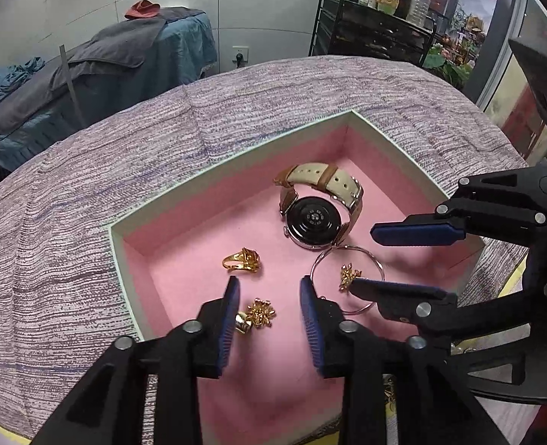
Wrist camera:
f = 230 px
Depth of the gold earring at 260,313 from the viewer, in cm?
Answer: 13.8 cm
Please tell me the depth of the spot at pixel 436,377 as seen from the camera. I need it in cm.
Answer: 4.9 cm
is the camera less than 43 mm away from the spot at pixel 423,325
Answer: No
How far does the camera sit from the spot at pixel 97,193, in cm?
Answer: 18.1 cm
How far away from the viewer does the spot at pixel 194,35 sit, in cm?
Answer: 57.9 cm
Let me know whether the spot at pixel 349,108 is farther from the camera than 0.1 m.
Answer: Yes
